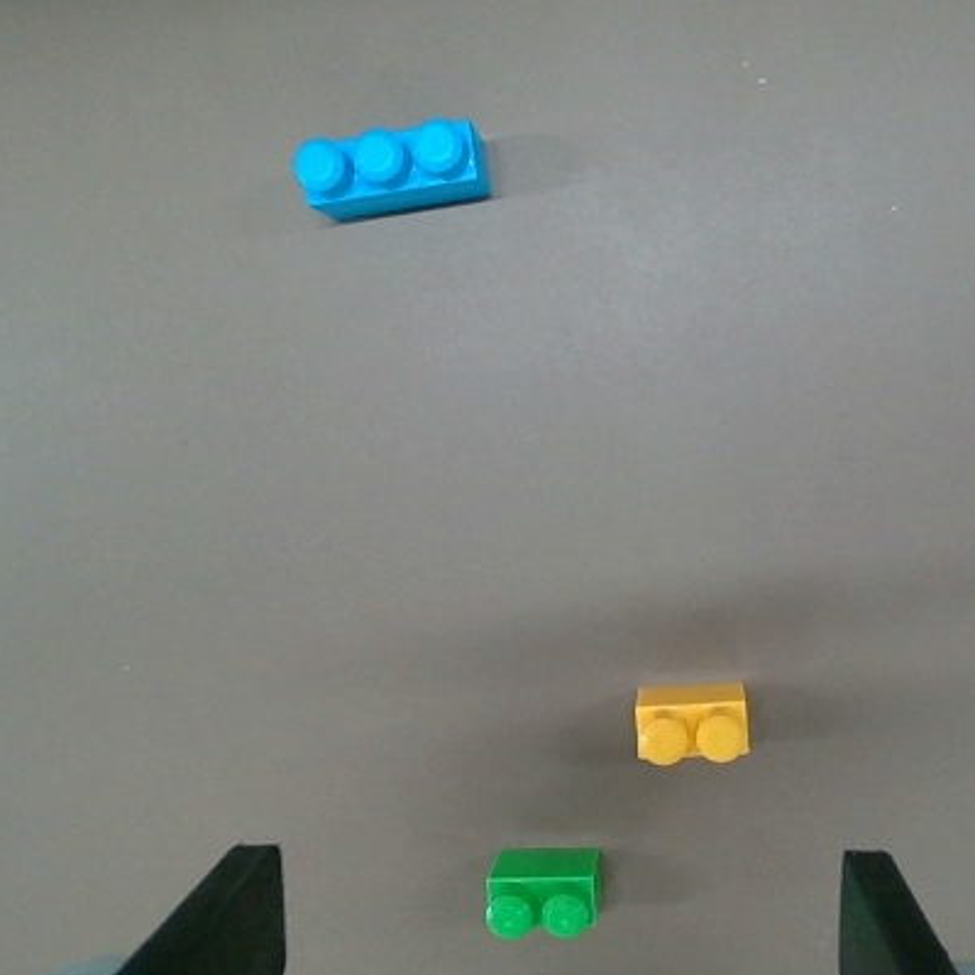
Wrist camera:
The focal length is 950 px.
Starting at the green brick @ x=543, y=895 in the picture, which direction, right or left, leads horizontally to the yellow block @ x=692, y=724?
right
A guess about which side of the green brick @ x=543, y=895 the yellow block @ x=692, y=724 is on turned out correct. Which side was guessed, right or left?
right
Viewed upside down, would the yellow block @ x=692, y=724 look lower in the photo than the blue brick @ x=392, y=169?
no
